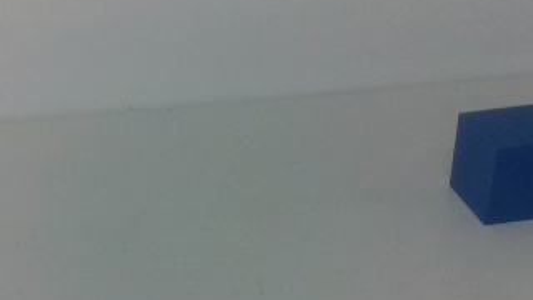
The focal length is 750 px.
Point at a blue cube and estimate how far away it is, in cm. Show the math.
Pixel: (517, 147)
Endpoints: (509, 107), (523, 219)
Size in the image = √((523 − 509)² + (219 − 107)²) = 113 px
Real size ≈ 6.7 cm
Distance from the camera = focal length × real size ÷ size in the image = 750 × 6.7 ÷ 113 = 44.5 cm
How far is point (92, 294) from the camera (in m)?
0.41
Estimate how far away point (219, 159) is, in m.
0.53
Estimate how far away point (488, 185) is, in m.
0.42
